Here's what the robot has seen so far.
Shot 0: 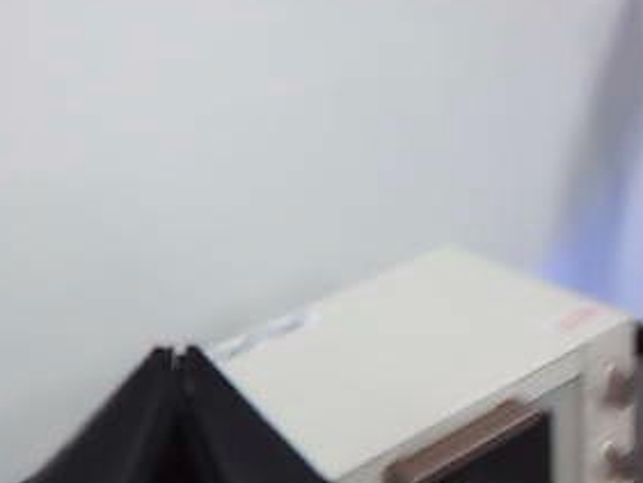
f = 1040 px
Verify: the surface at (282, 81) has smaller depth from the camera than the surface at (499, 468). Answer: No.
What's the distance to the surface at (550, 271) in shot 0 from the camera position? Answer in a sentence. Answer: The camera is separated from the surface at (550, 271) in shot 0 by 1591 mm.
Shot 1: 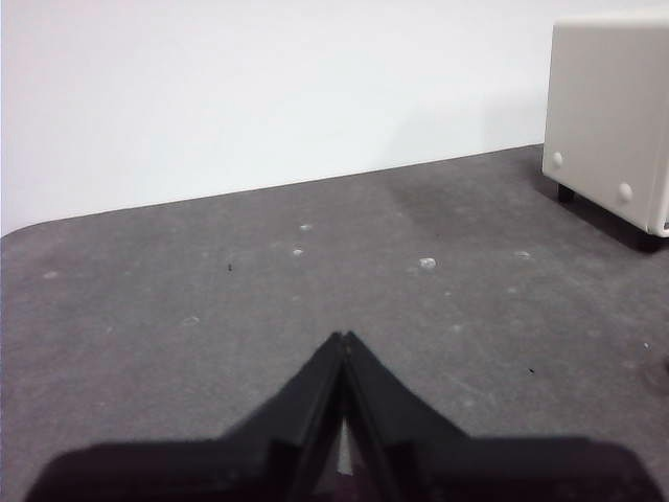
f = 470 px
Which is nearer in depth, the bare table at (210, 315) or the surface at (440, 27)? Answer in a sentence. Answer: When the bare table at (210, 315) and the surface at (440, 27) are compared by distance to the camera, the closer is the bare table at (210, 315).
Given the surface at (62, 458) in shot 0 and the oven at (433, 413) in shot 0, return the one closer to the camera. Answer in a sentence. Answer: Out of the surface at (62, 458) in shot 0 and the oven at (433, 413) in shot 0, closest to the camera is the surface at (62, 458) in shot 0.
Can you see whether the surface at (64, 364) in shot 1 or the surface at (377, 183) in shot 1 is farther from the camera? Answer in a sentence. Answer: Between the surface at (377, 183) in shot 1 and the surface at (64, 364) in shot 1, the one that lies farther from the camera is the surface at (377, 183) in shot 1.
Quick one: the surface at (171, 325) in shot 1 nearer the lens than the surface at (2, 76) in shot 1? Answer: Yes.
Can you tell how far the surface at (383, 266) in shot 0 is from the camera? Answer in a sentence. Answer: Seen from the camera, the surface at (383, 266) in shot 0 lies at a depth of 1337 mm.
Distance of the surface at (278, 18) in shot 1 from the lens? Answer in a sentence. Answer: The range from the camera to the surface at (278, 18) in shot 1 is 658 mm.
